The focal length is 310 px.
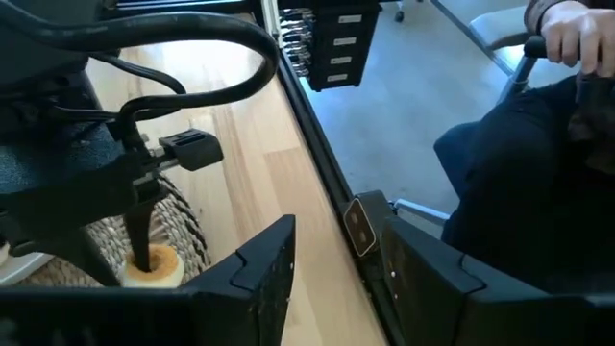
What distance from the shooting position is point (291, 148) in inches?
14.30

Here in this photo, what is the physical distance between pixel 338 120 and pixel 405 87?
0.51 metres

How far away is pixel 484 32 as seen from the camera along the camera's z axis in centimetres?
66.8

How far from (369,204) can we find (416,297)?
7.12 inches

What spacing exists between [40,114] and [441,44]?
7.768 ft

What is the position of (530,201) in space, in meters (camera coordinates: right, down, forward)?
(0.356, 0.041, 0.497)

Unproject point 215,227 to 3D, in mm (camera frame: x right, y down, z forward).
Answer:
(-90, 48, 294)

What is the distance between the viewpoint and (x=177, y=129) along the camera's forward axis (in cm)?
36.3

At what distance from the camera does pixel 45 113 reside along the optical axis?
15.2 cm

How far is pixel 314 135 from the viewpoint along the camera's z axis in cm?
37.5

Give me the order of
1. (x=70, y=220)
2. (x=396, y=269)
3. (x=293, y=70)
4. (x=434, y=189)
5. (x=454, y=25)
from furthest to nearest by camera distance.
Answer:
(x=454, y=25)
(x=434, y=189)
(x=293, y=70)
(x=70, y=220)
(x=396, y=269)

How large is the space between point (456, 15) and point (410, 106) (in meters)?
1.26

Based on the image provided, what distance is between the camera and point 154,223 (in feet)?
0.94

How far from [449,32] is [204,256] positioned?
2483 millimetres

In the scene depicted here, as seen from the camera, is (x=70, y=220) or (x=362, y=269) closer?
(x=70, y=220)

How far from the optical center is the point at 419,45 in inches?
81.39

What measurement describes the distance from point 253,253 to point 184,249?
227mm

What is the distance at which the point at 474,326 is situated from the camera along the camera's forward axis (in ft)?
0.21

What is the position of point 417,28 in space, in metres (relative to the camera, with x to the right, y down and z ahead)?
(0.765, -1.055, 2.207)

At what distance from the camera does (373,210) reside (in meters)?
0.26

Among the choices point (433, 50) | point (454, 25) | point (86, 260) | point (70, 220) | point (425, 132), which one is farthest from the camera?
point (454, 25)

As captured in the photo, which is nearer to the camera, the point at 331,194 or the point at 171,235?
the point at 171,235

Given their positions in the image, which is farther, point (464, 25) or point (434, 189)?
point (464, 25)
